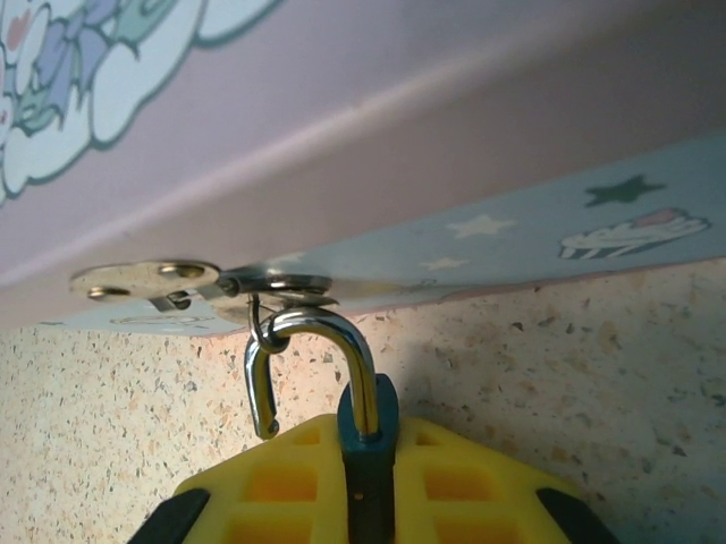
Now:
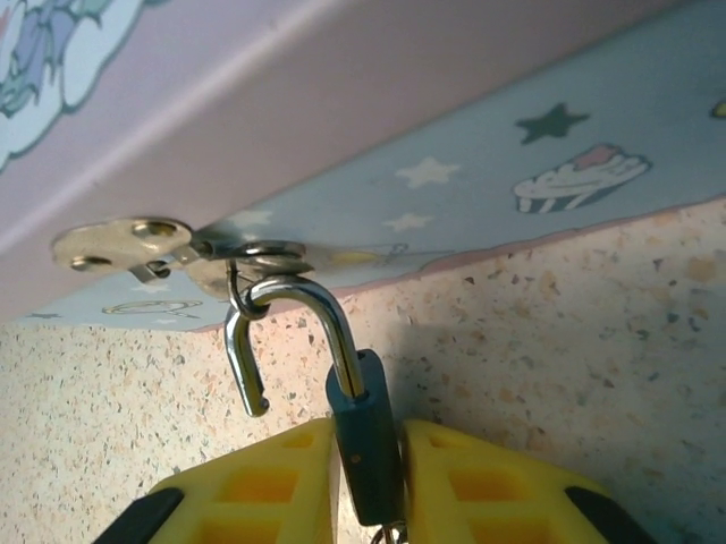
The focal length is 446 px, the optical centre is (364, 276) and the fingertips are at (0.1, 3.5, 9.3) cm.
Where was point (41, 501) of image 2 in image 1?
[37, 524]
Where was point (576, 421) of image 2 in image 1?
[640, 488]
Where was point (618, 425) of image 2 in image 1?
[689, 497]
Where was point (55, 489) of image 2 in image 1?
[52, 512]
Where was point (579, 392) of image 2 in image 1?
[644, 457]
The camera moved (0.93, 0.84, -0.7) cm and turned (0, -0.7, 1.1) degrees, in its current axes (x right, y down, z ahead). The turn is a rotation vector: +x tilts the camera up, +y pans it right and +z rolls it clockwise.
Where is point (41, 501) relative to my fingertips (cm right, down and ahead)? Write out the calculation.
Same point in image 1: (37, 524)
Lens distortion: small
Corrected for the turn = (37, 524) rotated by (0, 0.7, -1.1) degrees = (50, 528)
Disparity in y = 528 - 501 = 27 px
Pixels from centre = 528 - 276 = 252 px
Depth = (focal length * move down - pixels from centre * move ahead) / disparity = (446 * 0.84 - 252 * (-0.7)) / 27 = (374.64 - (-176.4)) / 27 = 551.04 / 27 = 20.4 cm
Right of the camera ~ -15.0 cm
Down from the camera ~ 10.4 cm
From the fingertips = (right, down, depth) - fingertips = (-15.0, 10.4, 20.4) - (0.1, 3.5, 9.3) = (-15.1, 6.9, 11.1) cm
If I closed now, would that point be between the fingertips? no
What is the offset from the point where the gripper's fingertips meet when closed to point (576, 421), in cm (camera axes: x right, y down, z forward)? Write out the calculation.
Same point in image 1: (640, 488)
Lens distortion: small
Corrected for the turn = (640, 488) rotated by (0, 0.7, -1.1) degrees = (652, 484)
Disparity in x = 652 - 576 = 76 px
Pixels from centre = 652 - 364 = 288 px
Depth = (focal length * move right - pixels from centre * move ahead) / disparity = (446 * 0.93 - 288 * (-0.7)) / 76 = (414.78 - (-201.6)) / 76 = 616.38 / 76 = 8.1 cm
Right of the camera = (x - centre x) * depth / focal length = (576 - 364) * 8.1 / 446 = 3.9 cm
Down from the camera = (y - centre y) * depth / focal length = (421 - 276) * 8.1 / 446 = 2.6 cm
From the fingertips = (right, down, depth) - fingertips = (3.9, 2.6, 8.1) - (0.1, 3.5, 9.3) = (3.8, -0.9, -1.2) cm
If I closed now, would that point be between the fingertips? maybe
